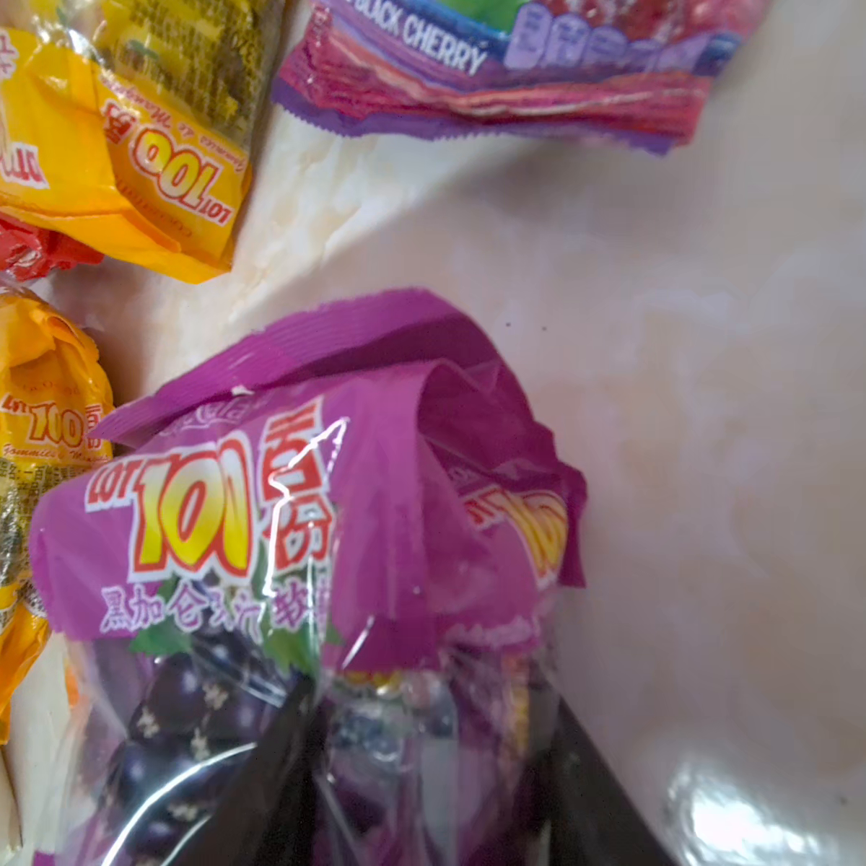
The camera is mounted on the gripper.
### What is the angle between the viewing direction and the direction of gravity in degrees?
33°

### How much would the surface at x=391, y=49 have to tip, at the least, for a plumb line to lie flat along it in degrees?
61°

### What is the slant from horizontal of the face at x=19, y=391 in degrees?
76°

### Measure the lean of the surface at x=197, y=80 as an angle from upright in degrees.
7°

